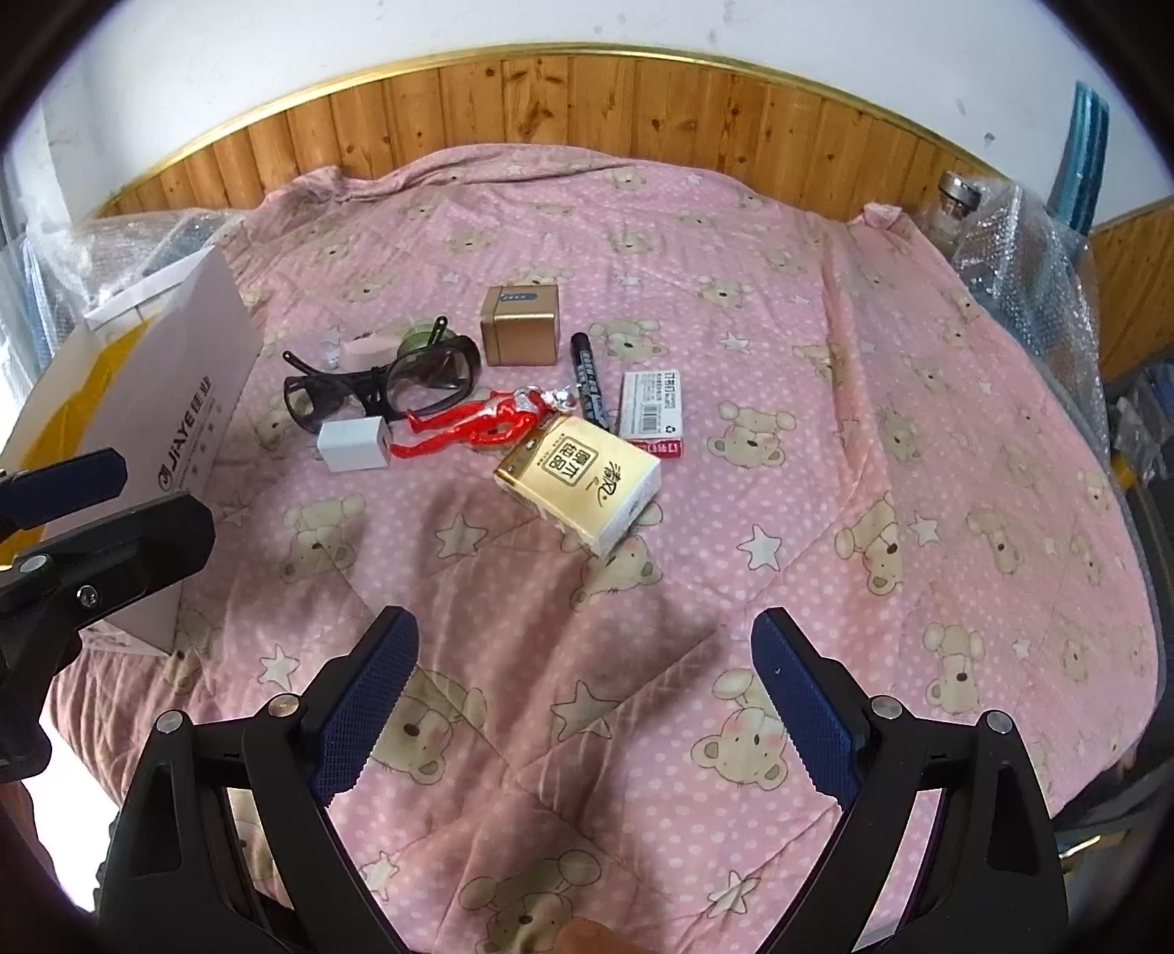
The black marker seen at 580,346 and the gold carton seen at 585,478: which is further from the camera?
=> The black marker, it's more distant.
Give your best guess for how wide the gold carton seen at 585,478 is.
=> Probably around 75mm.
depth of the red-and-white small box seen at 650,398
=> Around 279mm.
